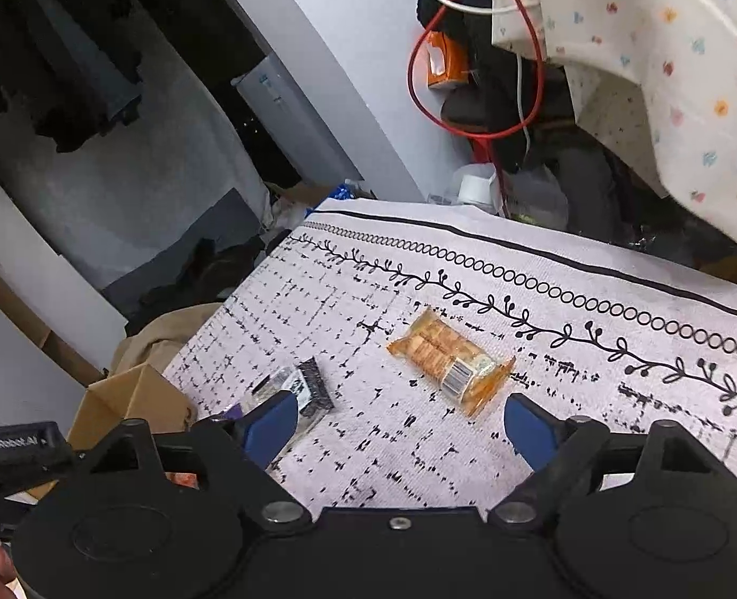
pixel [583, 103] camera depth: 0.447 metres
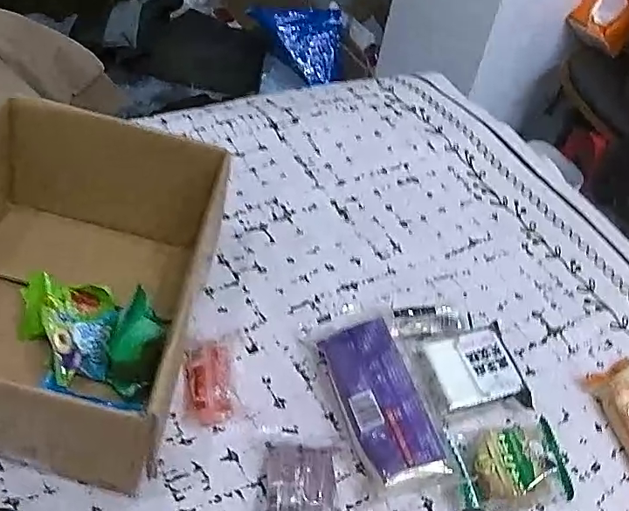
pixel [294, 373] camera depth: 0.403 metres
